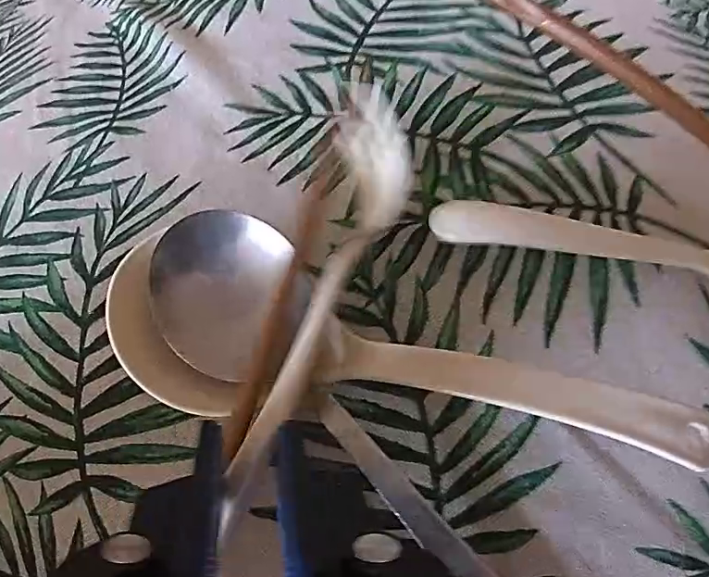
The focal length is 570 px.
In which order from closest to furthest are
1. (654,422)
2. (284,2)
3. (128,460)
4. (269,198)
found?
(654,422)
(128,460)
(269,198)
(284,2)

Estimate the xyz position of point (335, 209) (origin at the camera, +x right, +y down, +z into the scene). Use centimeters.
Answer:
(-0.6, -2.5, 18.4)

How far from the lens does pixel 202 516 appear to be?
87 mm

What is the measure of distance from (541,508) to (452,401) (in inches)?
1.48

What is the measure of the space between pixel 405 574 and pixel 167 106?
0.686 feet

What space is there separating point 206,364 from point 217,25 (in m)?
0.182

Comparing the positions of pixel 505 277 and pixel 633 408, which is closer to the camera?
pixel 633 408

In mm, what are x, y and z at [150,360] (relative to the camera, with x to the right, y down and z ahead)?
(-54, 19, 143)

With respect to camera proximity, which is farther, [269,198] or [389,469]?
[269,198]

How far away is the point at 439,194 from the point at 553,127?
5.3cm

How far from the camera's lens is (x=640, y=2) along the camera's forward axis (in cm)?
22.6

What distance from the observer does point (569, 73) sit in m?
0.204

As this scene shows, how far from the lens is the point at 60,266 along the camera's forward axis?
0.187 metres

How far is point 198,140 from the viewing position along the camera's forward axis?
0.688 ft

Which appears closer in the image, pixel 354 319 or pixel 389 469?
pixel 389 469

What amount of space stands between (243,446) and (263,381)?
0.058ft

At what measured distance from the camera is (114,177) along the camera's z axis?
20.7cm

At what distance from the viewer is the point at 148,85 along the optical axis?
0.234 meters

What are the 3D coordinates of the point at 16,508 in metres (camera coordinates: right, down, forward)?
(-0.102, 0.069, 0.144)

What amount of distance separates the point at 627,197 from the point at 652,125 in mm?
40

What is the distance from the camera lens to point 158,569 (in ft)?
0.242

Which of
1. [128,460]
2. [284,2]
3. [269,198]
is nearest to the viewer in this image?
[128,460]

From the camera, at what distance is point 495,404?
135 mm
